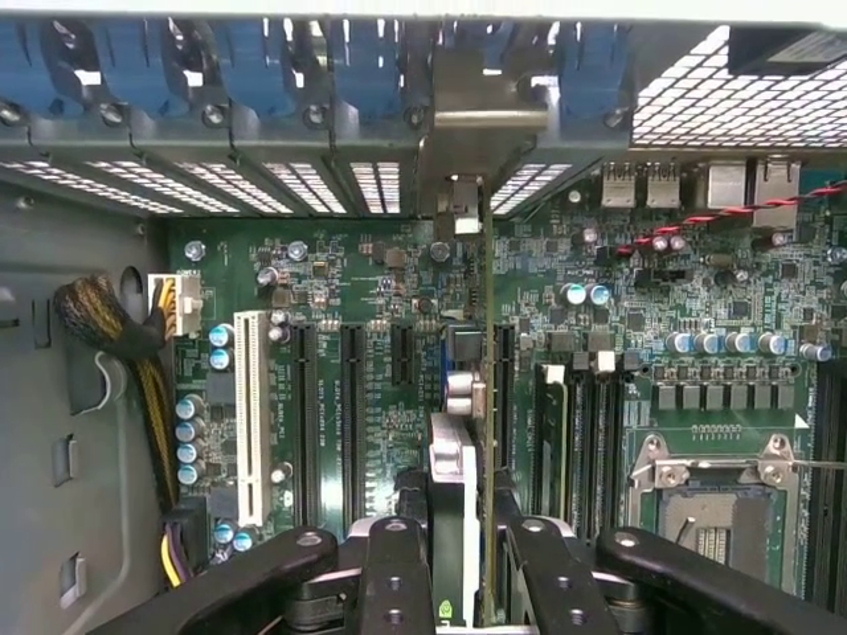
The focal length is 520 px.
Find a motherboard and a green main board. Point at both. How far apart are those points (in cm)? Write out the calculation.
Motherboard: pixel (657, 363), depth ~ 22.1 cm
Green main board: pixel (336, 287), depth ~ 21.5 cm
Gap across the image ~ 13.9 cm
Depth gap = 22.1 - 21.5 = 0.6 cm
Straight-line distance = sqrt(gap across the image**2 + depth gap**2) = sqrt(13.9**2 + 0.6**2) = 13.9 cm
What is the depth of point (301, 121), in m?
0.10
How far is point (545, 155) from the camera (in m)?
0.11
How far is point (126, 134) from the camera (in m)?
0.10
